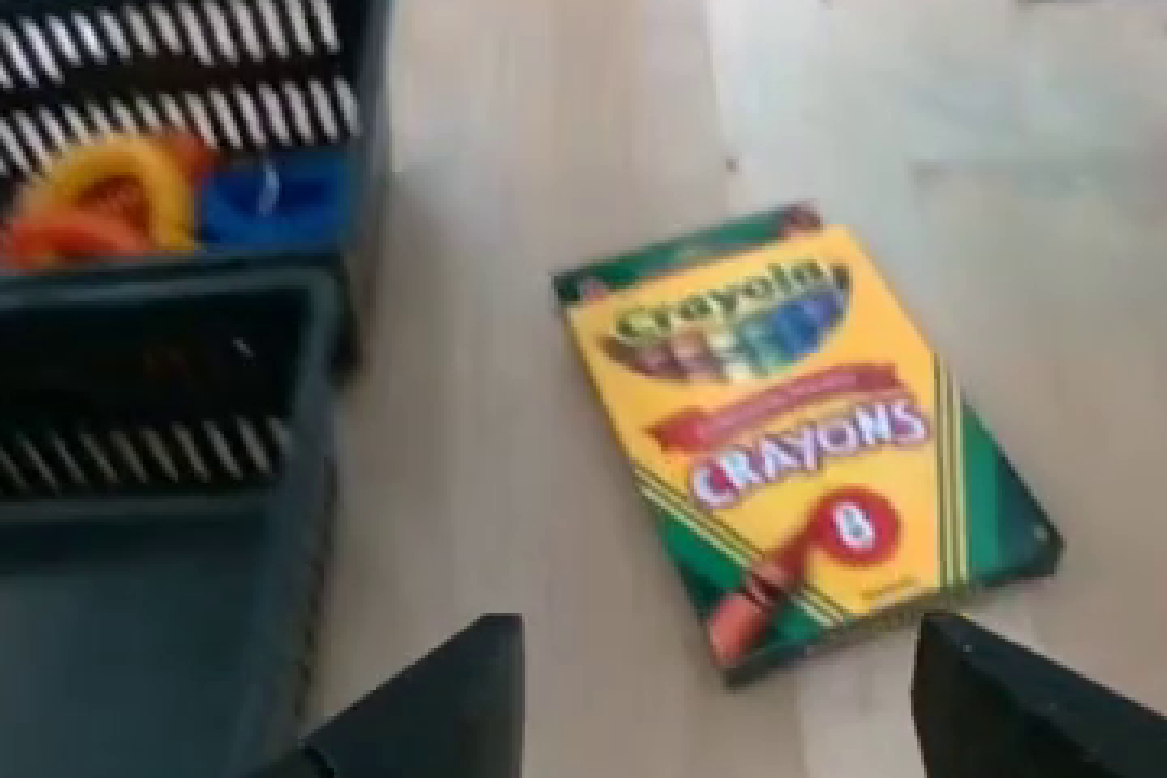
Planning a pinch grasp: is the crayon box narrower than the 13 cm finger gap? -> yep
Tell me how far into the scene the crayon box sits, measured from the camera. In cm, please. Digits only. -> 20.8
